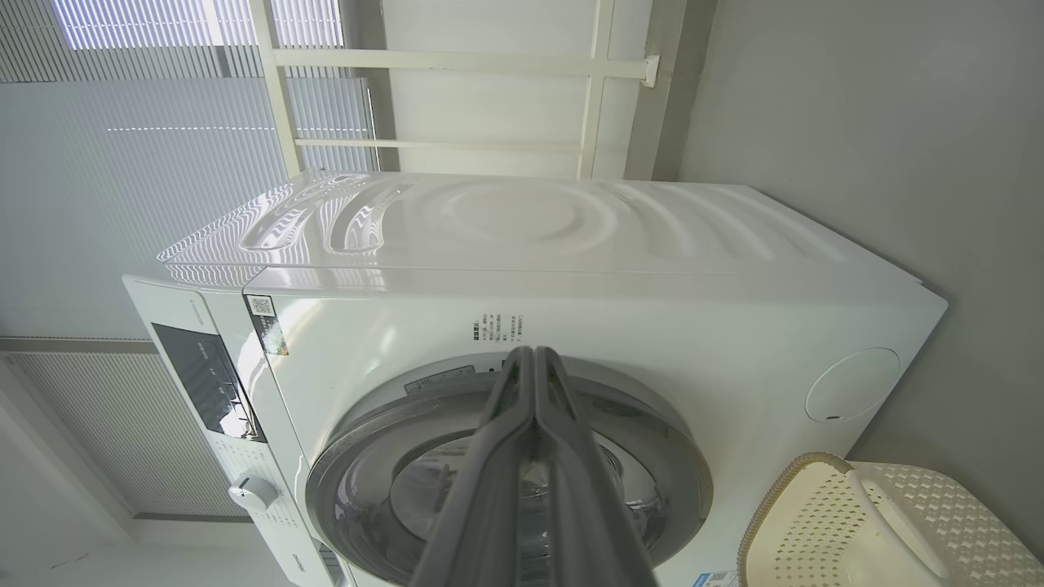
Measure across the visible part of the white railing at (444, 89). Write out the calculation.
Actual span ≈ 82.8 cm
Edges: (267, 89), (603, 89)
Span in the image = 603 - 267 = 336 px
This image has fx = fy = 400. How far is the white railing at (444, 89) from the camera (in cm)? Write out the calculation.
Distance = focal length * actual span / span in the image = 400 * 82.8 / 336 = 98.6 cm
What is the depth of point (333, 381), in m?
0.390
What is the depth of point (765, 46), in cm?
69.5
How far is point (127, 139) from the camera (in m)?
1.122
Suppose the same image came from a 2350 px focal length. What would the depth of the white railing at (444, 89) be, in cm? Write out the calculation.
Distance = focal length * actual span / span in the image = 2350 * 82.8 / 336 = 579.1 cm
